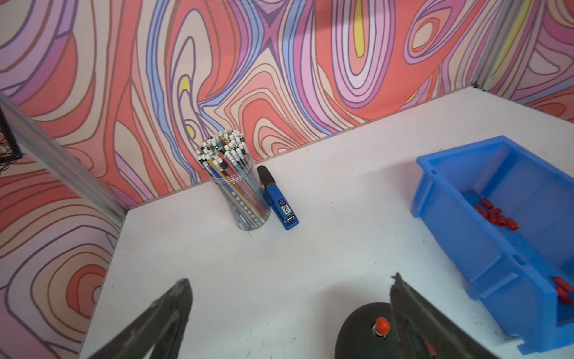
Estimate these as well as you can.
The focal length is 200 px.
Input: Do we move right or left to line up with the blue lead case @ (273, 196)?
Output: left
Input: Tool tip moves 20 cm along its heading. Still short of the blue lead case afterwards? Reply YES or NO.
Output: YES
Input: Forward distance along the tool axis, fingertips to the black cap, in centimeters?
Output: 34.2
Input: how far in front of the tool tip is the blue bin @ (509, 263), along the approach
(in centimeters)
Output: 9.5
Input: The black cap - right of the hand or not? Reply YES or NO.
Output: NO
Input: How far do I shift left or right to line up with the blue bin, in centimeters?
Output: right by 24.6
